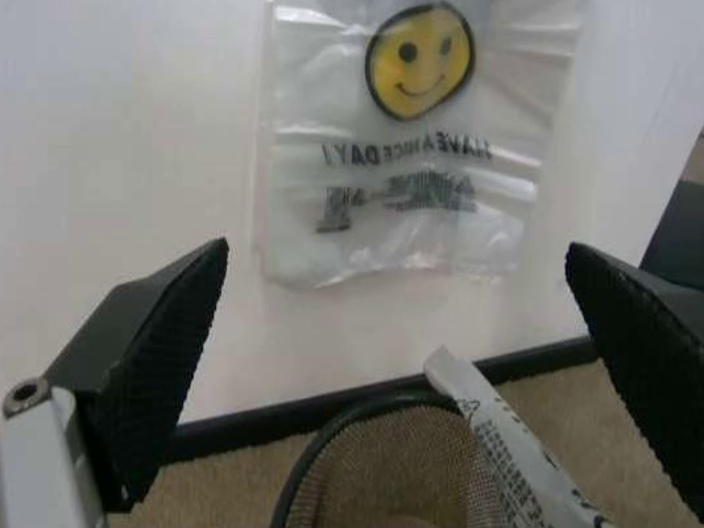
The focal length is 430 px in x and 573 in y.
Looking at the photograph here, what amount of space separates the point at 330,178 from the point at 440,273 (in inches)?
8.83

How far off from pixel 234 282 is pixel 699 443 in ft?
1.46

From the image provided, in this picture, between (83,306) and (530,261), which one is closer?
(83,306)

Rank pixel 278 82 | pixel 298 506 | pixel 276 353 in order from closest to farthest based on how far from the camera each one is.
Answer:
pixel 298 506, pixel 278 82, pixel 276 353

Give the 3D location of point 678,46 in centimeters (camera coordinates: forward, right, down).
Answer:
(54.5, 43.0, -21.5)

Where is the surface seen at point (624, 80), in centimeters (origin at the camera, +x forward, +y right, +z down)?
(54.1, 35.4, -17.8)

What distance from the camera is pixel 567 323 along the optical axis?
743 millimetres

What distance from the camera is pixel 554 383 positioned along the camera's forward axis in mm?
764

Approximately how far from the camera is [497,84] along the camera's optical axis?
0.44m

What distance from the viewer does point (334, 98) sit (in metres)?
0.39

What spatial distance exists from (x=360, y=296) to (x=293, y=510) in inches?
10.97

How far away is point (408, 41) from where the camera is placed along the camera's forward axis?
1.279 feet

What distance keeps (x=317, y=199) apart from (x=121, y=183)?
0.18m

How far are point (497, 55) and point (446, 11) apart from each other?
0.222 feet

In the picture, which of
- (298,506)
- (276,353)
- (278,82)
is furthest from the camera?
(276,353)

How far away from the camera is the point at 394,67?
0.40 m

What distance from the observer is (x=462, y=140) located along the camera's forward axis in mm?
474

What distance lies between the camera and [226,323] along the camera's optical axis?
1.648 ft

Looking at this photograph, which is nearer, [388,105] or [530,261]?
[388,105]

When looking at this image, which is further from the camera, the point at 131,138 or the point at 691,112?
the point at 691,112

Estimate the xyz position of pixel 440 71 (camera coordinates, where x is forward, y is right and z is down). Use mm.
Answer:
(434, 92, -148)

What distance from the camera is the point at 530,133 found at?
1.478ft

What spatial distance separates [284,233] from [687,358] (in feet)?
1.23
